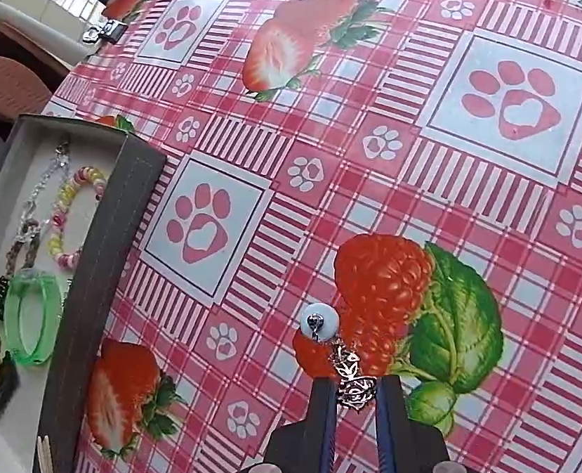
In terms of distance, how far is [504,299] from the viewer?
0.162 metres

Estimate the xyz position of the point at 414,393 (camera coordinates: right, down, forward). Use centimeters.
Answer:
(5.1, 6.6, 16.9)

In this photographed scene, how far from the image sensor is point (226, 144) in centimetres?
25.1

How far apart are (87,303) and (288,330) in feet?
0.443

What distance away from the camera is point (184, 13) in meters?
0.316

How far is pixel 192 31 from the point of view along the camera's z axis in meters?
0.304

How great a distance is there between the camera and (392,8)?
0.225m

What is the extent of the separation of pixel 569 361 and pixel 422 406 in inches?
2.57

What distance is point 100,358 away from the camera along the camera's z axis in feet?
0.858

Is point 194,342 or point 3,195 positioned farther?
point 3,195

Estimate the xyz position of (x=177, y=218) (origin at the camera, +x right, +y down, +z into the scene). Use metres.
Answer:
(-0.068, -0.012, 0.254)

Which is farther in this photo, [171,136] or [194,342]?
[171,136]

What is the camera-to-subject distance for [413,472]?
0.076 m

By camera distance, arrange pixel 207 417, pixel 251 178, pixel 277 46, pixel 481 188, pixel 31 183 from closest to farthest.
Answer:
pixel 481 188
pixel 207 417
pixel 251 178
pixel 277 46
pixel 31 183

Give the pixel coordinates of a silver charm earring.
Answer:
(347, 365)

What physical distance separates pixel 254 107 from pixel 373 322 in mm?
143

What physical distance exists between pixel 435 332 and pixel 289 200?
9.8 centimetres

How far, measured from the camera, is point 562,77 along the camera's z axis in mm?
171
